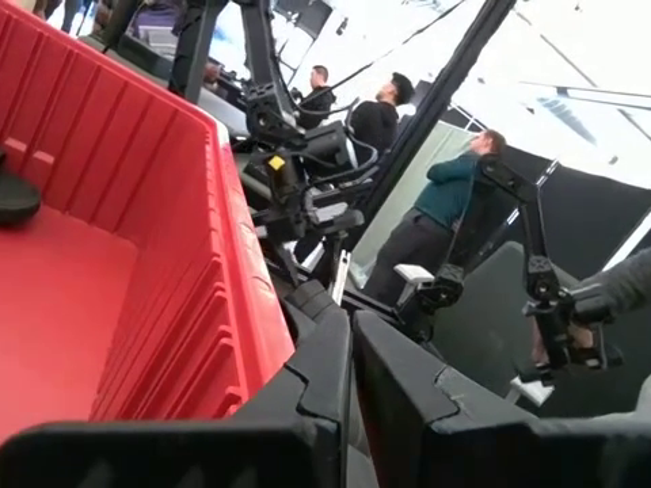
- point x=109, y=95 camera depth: 50.5 centimeters
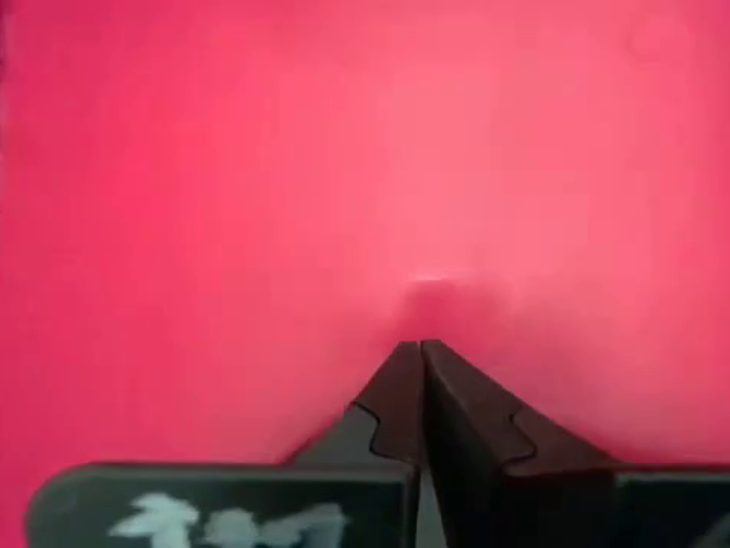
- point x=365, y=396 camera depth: 7.5 centimeters
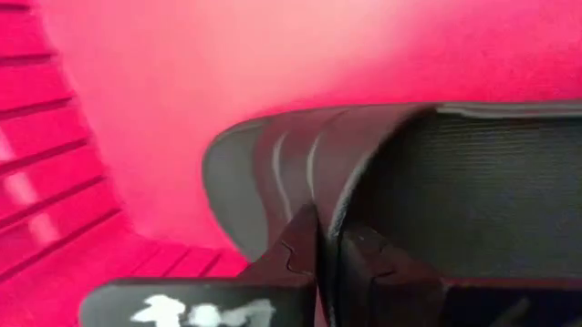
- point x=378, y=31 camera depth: 14.0 centimeters
